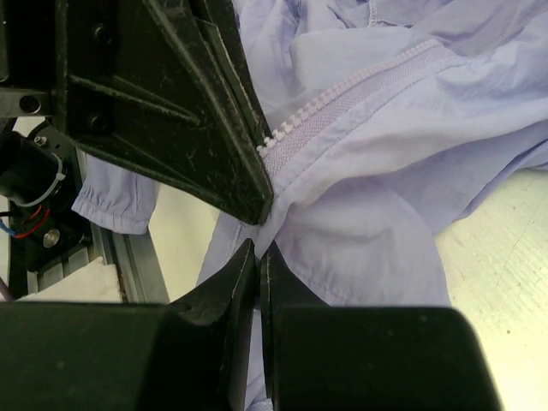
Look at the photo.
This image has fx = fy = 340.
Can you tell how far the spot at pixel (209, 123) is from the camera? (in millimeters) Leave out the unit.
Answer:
105
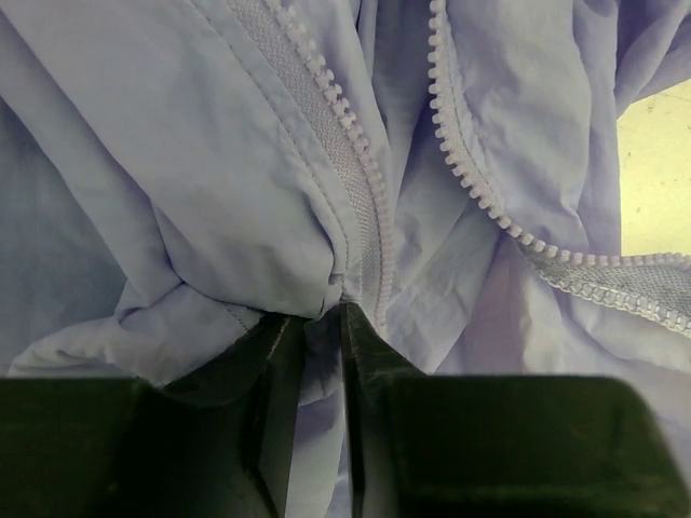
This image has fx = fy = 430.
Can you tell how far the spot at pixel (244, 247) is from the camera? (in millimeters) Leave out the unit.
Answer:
103
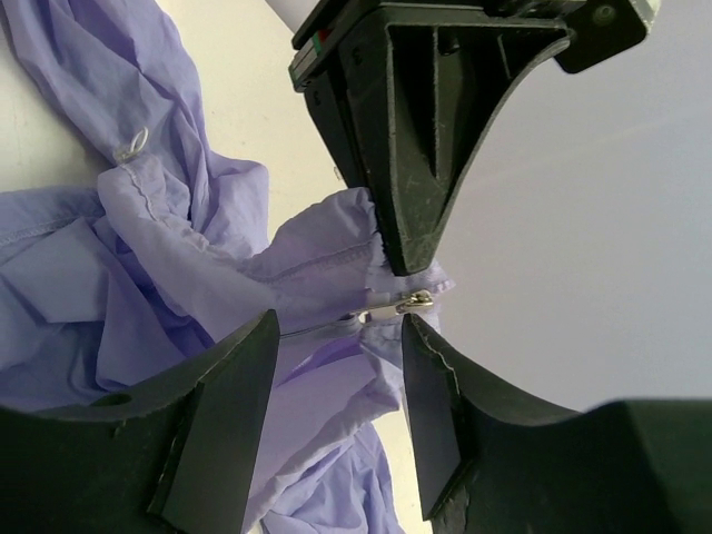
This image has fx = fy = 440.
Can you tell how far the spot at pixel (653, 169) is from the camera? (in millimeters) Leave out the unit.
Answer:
644
